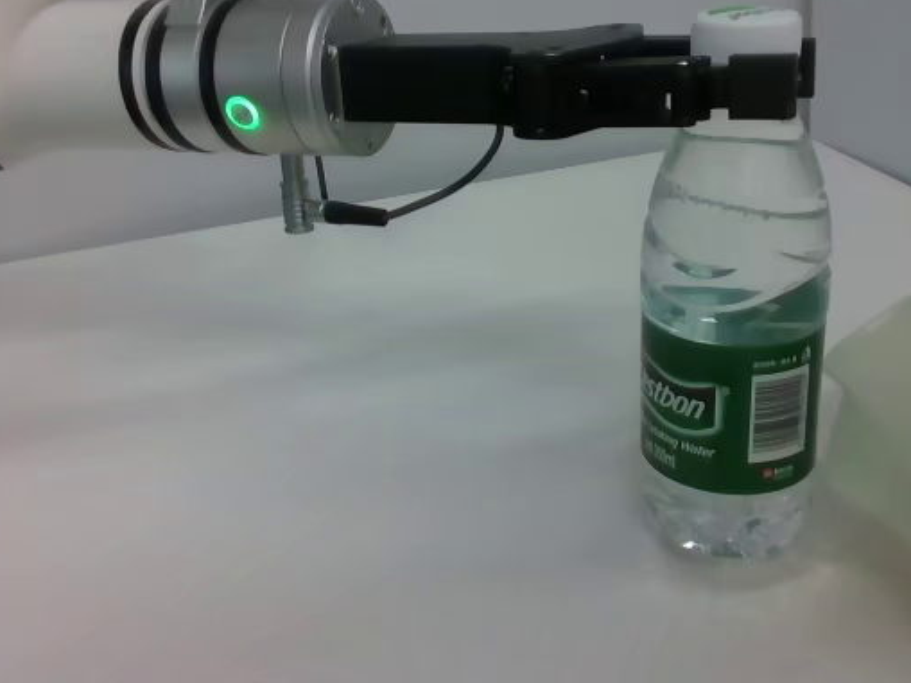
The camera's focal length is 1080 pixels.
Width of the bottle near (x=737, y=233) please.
Maybe 5.4cm.
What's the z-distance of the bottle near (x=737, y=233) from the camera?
The camera is 32.0cm from the bottle near (x=737, y=233).
